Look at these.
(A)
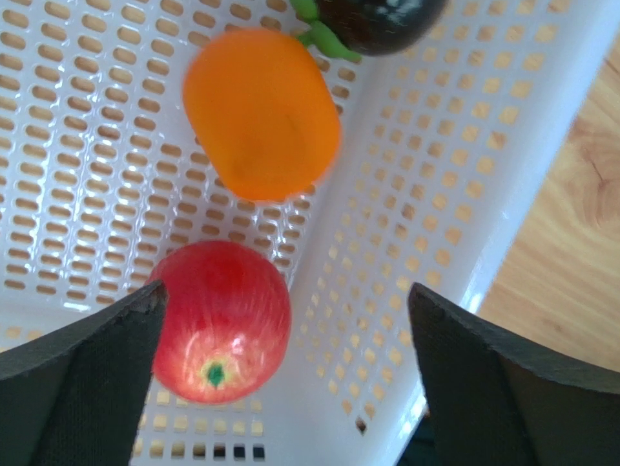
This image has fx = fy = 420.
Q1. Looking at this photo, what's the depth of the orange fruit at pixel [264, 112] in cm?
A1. 17.1 cm.

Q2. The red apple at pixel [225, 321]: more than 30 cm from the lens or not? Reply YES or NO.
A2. NO.

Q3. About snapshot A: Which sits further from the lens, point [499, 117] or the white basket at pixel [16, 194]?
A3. The white basket at pixel [16, 194].

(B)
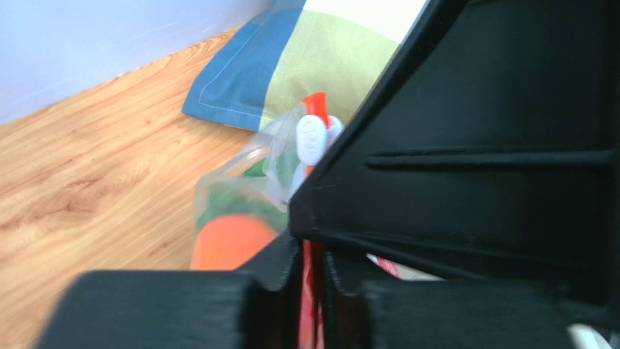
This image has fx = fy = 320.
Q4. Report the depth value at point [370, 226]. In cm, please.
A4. 8.0 cm.

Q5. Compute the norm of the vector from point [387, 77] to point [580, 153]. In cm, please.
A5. 3.8 cm.

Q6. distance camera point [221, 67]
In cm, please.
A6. 41.6 cm.

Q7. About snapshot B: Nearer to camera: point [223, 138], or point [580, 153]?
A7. Point [580, 153].

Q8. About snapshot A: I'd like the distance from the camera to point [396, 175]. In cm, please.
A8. 21.0 cm.

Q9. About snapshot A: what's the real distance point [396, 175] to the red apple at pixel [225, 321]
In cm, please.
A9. 10.8 cm.

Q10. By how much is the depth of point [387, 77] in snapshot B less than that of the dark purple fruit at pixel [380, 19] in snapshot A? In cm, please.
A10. 10.8 cm.

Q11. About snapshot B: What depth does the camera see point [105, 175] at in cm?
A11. 38.9 cm.

